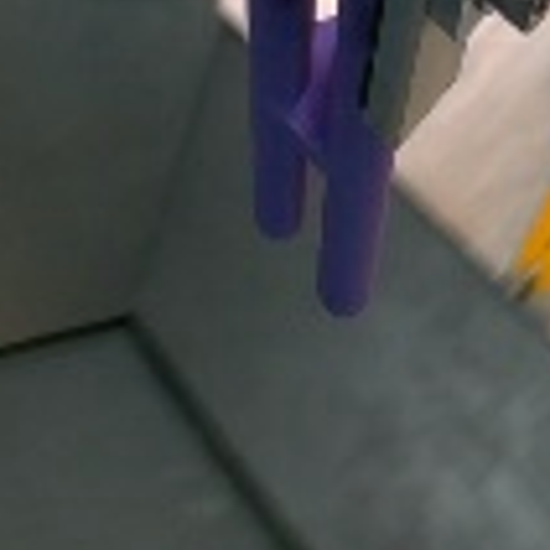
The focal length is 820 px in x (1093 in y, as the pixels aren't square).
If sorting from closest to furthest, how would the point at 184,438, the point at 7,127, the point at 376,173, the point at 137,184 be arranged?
the point at 376,173 < the point at 7,127 < the point at 184,438 < the point at 137,184

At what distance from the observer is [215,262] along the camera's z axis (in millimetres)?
627

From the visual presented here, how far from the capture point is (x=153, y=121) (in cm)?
64.6

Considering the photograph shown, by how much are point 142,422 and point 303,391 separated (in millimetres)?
112

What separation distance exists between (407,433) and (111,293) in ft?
0.74

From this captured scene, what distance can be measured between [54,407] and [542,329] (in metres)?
0.33

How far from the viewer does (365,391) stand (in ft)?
1.89

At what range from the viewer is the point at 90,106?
0.59m

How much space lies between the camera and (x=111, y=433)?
0.54m

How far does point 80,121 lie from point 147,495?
0.21 metres

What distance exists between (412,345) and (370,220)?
41.2cm

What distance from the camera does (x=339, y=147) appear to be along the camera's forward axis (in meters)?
0.17

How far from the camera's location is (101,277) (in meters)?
0.60

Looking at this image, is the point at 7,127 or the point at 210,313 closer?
the point at 7,127

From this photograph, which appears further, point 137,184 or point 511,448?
point 137,184

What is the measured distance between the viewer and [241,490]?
22.41 inches

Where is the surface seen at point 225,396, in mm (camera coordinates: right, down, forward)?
(-35, 63, 586)

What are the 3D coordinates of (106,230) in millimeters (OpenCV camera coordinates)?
(-126, -25, 605)

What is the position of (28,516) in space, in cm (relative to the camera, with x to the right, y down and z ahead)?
(-13.9, 10.1, 46.4)

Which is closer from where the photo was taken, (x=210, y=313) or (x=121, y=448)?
(x=121, y=448)

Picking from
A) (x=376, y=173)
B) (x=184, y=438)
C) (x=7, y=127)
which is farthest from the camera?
(x=184, y=438)

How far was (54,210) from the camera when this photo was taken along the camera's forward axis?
565 mm

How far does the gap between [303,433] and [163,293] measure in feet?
0.45
